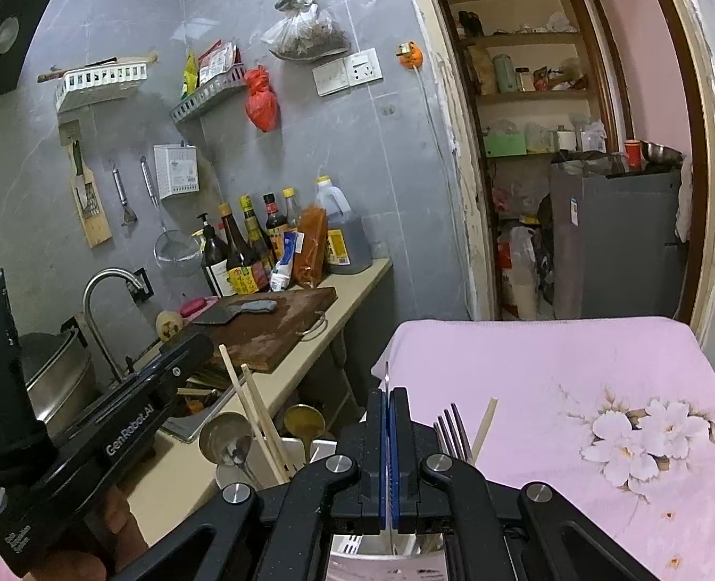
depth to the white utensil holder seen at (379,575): 14.7 cm
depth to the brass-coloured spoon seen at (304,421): 20.9 cm
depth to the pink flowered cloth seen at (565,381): 33.2 cm
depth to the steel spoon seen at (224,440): 20.2 cm
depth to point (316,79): 70.2 cm
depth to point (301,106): 75.8 cm
